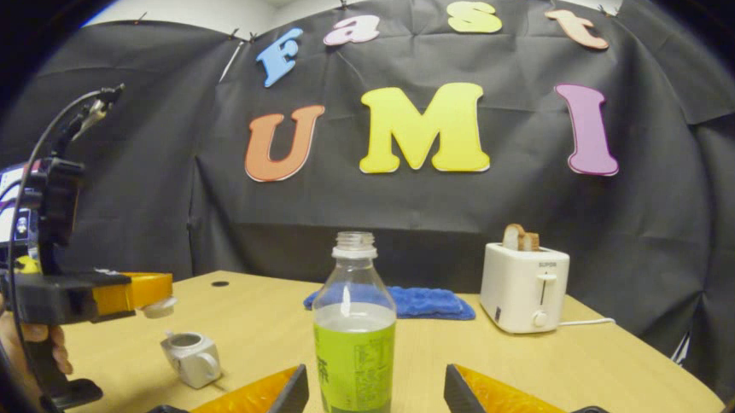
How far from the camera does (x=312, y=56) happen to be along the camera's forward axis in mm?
980

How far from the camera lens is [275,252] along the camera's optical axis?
883mm

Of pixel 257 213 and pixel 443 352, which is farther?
pixel 257 213

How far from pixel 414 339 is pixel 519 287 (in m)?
0.205

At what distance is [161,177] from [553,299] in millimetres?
1422

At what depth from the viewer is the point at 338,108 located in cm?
86.9

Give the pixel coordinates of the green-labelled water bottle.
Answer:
(352,346)

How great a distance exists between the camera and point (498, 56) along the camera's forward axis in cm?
67.7

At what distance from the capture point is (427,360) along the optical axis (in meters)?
0.322

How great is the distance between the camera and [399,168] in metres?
0.750

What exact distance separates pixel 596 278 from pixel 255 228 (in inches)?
42.88

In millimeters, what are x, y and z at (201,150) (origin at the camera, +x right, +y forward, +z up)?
(-810, 1143, 347)

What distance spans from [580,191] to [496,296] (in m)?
0.386

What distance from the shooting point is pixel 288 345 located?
1.197 ft

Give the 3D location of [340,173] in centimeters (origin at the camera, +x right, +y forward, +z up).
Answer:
(-8.2, 82.2, 11.4)

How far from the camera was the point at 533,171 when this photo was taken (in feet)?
1.949

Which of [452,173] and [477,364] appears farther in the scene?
[452,173]

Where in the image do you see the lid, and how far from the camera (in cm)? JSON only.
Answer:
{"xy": [160, 304], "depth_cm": 18.8}

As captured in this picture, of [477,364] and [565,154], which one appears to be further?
[565,154]

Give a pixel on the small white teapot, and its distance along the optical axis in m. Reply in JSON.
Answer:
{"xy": [193, 358], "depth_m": 0.205}
